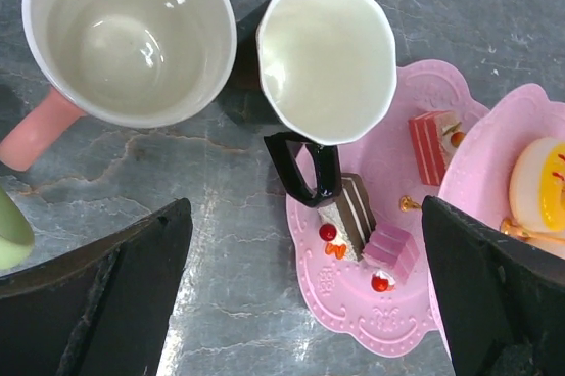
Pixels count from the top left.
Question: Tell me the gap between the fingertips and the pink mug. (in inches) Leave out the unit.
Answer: 7

